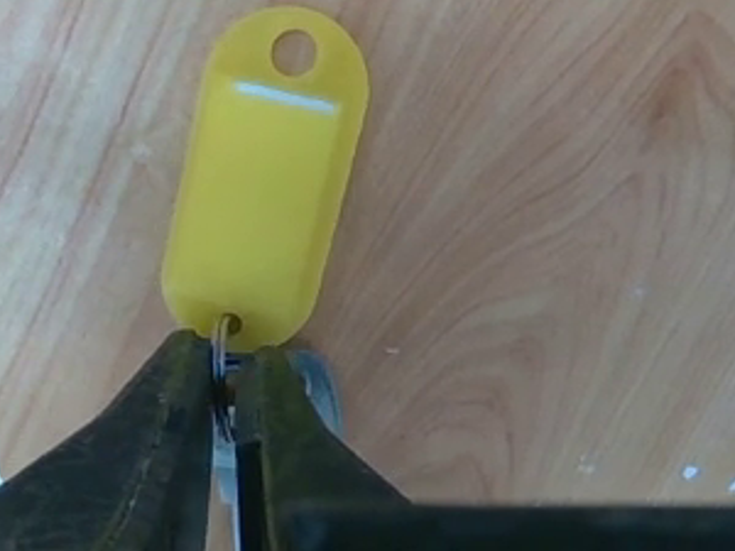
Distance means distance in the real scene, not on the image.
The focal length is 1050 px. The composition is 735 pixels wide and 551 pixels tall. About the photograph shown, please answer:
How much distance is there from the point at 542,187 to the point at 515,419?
0.04 metres

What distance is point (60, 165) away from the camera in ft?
0.47

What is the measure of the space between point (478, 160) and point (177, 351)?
4.9 cm

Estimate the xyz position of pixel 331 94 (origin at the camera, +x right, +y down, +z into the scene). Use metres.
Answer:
(-0.005, -0.024, 0.136)

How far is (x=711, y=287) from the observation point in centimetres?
15.6

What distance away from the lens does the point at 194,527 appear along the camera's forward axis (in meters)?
0.12

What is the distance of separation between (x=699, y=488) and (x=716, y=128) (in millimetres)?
56

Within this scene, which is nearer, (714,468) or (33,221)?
(33,221)

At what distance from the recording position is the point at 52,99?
13.9 cm

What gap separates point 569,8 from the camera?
0.463ft

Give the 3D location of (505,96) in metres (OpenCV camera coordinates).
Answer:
(0.018, -0.024, 0.144)

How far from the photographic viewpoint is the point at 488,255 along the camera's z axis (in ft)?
0.50

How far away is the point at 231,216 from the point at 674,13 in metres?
0.07

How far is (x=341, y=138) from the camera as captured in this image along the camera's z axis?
0.453 ft

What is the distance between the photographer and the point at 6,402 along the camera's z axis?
0.15 m

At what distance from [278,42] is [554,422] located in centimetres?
7.0

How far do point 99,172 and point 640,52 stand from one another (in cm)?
7.5

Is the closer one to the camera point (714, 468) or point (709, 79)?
point (709, 79)

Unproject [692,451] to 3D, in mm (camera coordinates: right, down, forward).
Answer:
(48, 26, 165)

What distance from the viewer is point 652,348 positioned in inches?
6.24
